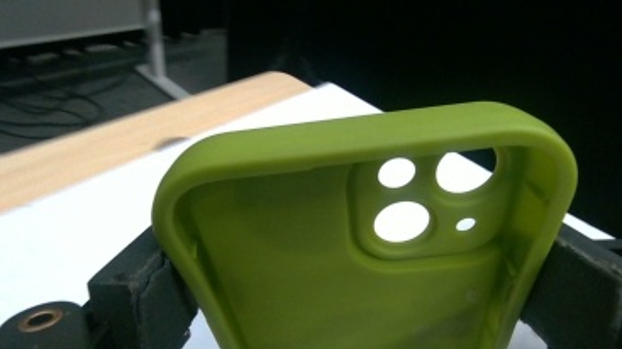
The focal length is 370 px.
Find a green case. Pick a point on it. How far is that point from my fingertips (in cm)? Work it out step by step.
Where the fingertips would meet: at (353, 227), depth ~ 11.4 cm
Green case: at (360, 319), depth ~ 9.0 cm
Ahead = object depth - fingertip depth = 9.0 - 11.4 = -2.4 cm
Right of the fingertips ~ 0.0 cm
Down from the fingertips ~ 2.1 cm
Distance = sqrt(ahead**2 + right**2 + down**2) = sqrt((-2.4)**2 + 0.0**2 + 2.1**2) = 3.2 cm
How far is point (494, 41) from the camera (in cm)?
90.6
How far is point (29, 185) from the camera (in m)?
0.32
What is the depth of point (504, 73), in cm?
91.0
